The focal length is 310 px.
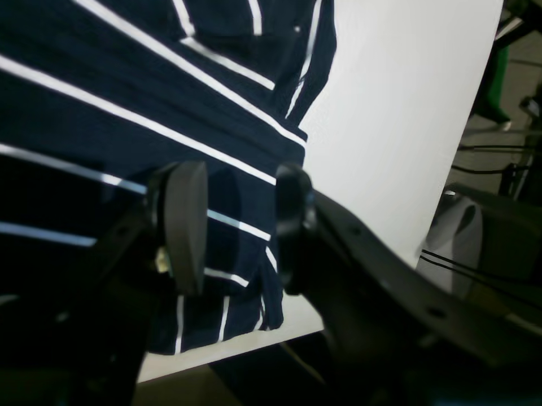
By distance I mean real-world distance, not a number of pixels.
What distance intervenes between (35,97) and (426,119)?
275mm

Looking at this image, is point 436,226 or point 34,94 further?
point 436,226

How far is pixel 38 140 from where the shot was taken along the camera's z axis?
121mm

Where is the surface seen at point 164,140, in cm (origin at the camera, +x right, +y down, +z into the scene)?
(-5.2, -3.0, 14.8)

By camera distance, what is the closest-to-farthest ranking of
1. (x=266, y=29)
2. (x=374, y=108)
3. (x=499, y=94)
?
1. (x=266, y=29)
2. (x=374, y=108)
3. (x=499, y=94)

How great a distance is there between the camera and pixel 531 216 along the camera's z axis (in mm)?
843

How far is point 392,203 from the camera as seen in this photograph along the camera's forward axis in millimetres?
284

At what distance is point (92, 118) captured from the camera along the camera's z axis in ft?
0.424

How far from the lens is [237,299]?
0.684ft

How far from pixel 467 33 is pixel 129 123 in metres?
0.282

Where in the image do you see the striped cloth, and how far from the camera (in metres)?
(66, 113), 0.123 metres

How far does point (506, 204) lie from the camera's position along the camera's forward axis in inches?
35.66

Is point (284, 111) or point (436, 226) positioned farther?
point (436, 226)

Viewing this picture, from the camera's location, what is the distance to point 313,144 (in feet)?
0.688

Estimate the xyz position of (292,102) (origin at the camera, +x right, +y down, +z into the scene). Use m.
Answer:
(0.012, -0.061, 0.188)

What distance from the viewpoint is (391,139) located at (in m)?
0.255

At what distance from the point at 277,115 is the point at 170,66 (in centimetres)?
6.7

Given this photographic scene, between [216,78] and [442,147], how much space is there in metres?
0.236
